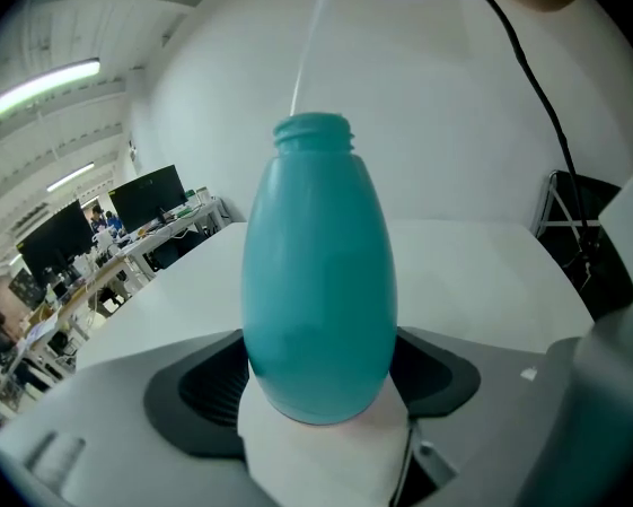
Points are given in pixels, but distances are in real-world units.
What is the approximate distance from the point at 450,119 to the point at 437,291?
3.031ft

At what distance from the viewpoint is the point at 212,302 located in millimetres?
234

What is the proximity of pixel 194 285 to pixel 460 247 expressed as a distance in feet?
1.507

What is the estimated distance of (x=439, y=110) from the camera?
0.544 metres

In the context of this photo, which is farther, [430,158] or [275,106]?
[275,106]

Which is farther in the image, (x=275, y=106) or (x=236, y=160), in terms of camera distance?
(x=236, y=160)

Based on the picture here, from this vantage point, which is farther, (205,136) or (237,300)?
(205,136)

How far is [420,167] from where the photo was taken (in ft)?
2.454

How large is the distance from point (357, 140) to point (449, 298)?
0.925m

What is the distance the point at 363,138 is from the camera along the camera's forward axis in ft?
2.562

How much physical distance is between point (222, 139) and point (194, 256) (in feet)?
4.083

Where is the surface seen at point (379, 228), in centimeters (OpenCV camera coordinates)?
(2.1, -0.8, 5.5)

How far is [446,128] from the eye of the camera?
0.579m

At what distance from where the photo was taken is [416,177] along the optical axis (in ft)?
2.579

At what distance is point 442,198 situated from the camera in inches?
30.74

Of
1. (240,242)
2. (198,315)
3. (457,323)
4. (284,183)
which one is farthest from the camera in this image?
(240,242)

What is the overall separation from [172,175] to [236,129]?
0.682m

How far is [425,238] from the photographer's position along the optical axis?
0.251 m

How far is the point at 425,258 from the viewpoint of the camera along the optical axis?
0.216 metres

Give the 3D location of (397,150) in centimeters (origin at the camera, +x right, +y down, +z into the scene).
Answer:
(42.0, -53.2, 74.9)

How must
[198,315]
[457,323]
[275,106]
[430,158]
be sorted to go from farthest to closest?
[275,106], [430,158], [198,315], [457,323]

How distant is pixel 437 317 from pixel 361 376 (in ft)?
0.442

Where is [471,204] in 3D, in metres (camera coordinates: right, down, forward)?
(0.853, -0.264, 0.725)
